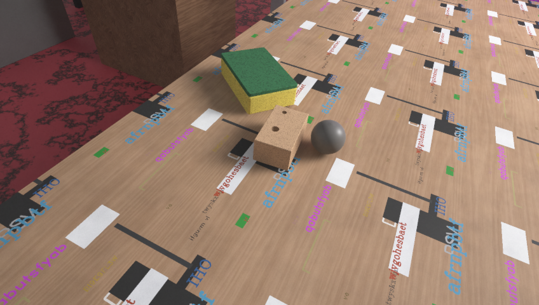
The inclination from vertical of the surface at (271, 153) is 0 degrees.
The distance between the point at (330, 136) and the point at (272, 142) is 6.5 centimeters.
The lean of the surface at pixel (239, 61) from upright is 90 degrees.
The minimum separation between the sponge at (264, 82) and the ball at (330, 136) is 7.0 centimeters.
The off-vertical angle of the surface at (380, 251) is 90 degrees.
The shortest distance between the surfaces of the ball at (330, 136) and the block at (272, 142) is 1.0 centimeters.
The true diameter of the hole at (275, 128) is 0.9 centimeters.
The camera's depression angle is 45 degrees.
